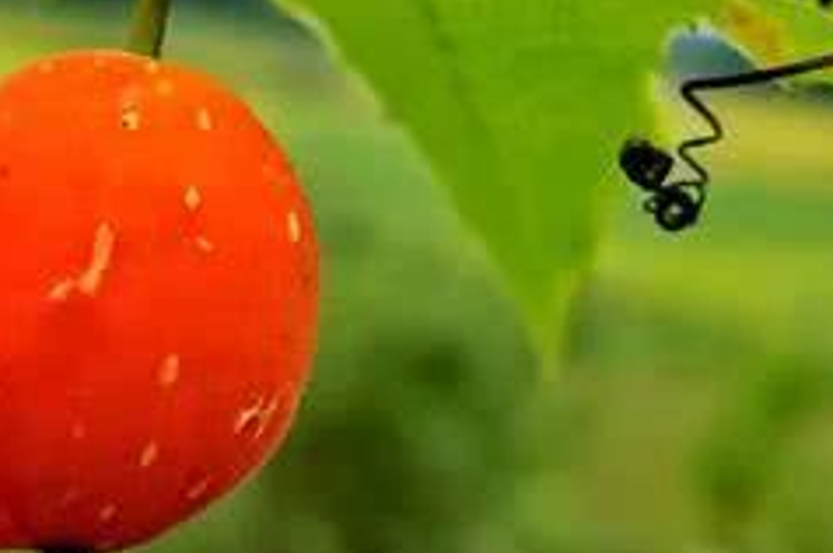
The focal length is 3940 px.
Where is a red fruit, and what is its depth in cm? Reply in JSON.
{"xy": [96, 306], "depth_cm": 32.8}
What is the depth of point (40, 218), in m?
0.330
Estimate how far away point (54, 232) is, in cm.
32.9
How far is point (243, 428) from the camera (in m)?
0.335
